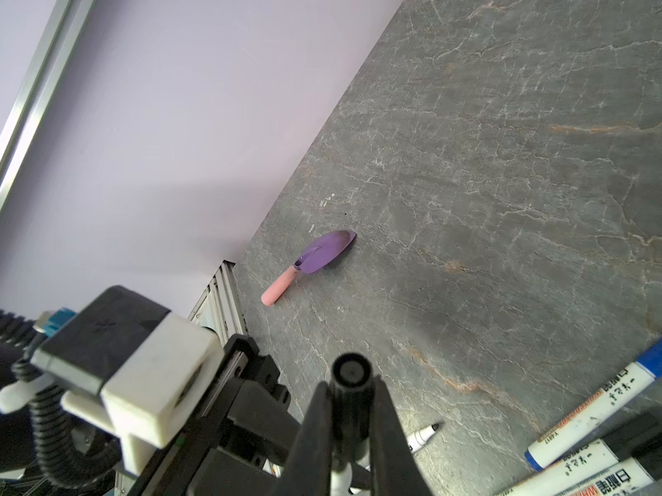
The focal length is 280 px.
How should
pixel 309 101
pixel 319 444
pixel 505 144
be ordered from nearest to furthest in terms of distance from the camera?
pixel 319 444 < pixel 505 144 < pixel 309 101

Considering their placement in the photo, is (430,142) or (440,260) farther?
(430,142)

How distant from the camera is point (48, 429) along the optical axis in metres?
0.118

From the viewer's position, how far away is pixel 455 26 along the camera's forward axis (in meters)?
0.405

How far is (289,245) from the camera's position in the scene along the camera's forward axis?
0.542 metres

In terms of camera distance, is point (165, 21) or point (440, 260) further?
point (165, 21)

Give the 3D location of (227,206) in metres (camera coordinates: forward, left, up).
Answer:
(0.632, 0.226, 0.087)

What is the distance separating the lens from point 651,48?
229mm

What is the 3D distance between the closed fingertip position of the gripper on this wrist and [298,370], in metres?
0.360

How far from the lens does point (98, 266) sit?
600mm

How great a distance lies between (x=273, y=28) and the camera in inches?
19.44

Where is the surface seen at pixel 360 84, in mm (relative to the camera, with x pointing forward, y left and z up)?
(535, -60, 301)

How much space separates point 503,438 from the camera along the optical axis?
0.232m

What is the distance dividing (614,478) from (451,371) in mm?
123

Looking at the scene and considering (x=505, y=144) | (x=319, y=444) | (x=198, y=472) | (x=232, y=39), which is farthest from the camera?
(x=232, y=39)

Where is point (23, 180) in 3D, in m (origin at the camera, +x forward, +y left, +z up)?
(0.480, 0.493, 0.102)

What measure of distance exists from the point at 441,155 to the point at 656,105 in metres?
0.192

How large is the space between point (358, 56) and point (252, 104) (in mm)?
237

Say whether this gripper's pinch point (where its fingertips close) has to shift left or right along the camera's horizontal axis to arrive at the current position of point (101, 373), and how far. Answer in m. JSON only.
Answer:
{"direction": "left", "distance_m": 0.077}

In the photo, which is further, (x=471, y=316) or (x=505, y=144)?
(x=505, y=144)

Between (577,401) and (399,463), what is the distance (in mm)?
237

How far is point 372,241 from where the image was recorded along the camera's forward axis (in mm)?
397

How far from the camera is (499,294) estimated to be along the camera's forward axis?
0.264 metres

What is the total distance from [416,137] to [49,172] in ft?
1.955

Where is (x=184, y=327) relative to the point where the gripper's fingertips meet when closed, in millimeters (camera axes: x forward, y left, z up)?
(12, 59, 20)

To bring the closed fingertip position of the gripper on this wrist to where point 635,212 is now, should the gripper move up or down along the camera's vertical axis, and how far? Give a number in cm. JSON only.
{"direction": "up", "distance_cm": 7.4}

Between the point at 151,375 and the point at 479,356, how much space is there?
267 millimetres
